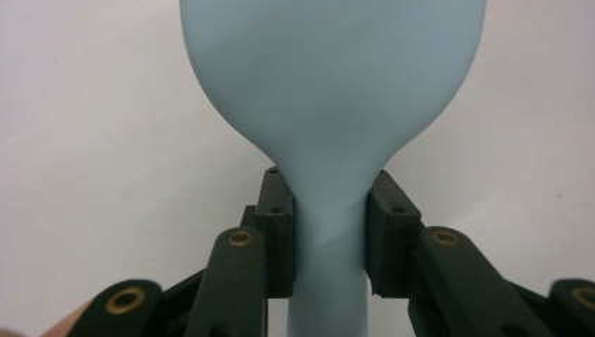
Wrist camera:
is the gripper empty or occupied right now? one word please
occupied
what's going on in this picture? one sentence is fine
a black two-fingered gripper is holding the narrow part of a smooth pale blue object that widens into a rounded head, above a plain light surface.
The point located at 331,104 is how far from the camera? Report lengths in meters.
0.072 metres
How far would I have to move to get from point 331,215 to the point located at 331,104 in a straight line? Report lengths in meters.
0.030 metres
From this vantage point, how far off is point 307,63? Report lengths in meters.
0.068 metres
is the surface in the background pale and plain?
yes, pale and plain
